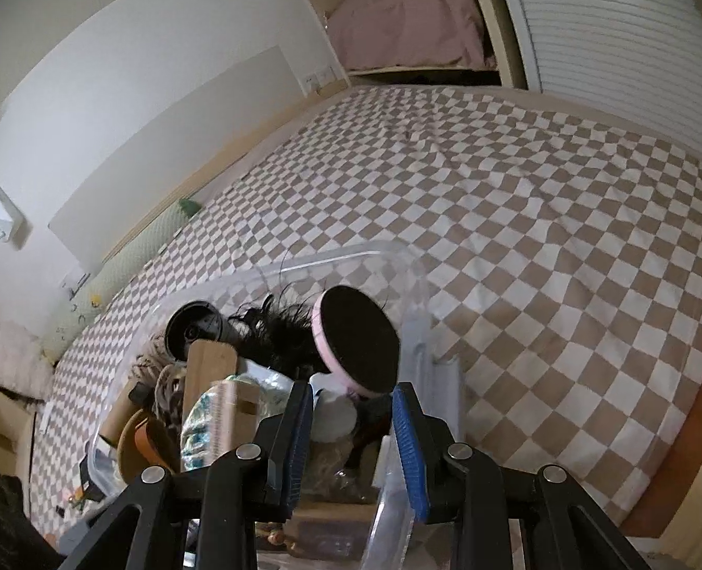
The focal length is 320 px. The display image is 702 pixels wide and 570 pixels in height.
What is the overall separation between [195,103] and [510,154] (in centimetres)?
109.0

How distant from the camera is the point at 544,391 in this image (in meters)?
0.28

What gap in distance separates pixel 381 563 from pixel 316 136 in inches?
44.30

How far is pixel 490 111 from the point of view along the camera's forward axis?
2.272 ft

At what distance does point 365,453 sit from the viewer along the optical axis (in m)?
0.20

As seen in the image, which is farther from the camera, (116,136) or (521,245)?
(116,136)

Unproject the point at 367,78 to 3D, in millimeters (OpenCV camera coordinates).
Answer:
(68, -919, 1213)

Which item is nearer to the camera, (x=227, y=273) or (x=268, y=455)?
(x=268, y=455)

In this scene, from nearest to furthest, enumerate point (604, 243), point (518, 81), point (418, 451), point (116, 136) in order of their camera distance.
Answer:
1. point (418, 451)
2. point (604, 243)
3. point (518, 81)
4. point (116, 136)

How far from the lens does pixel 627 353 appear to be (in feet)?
0.81

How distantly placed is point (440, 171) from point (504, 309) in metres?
0.36

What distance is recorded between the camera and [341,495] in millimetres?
178

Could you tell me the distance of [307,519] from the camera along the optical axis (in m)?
0.16

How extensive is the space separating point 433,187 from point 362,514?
22.52 inches

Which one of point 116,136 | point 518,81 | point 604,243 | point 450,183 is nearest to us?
point 604,243

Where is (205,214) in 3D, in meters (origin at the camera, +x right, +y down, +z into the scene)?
(-0.501, -0.253, 1.018)

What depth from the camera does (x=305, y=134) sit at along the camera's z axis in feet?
3.52

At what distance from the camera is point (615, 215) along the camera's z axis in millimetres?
362

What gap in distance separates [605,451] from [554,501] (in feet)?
0.88

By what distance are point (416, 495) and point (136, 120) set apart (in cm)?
132.9

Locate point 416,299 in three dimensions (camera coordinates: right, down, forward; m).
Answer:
(0.044, 0.010, 0.213)

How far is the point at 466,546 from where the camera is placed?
0.04 m
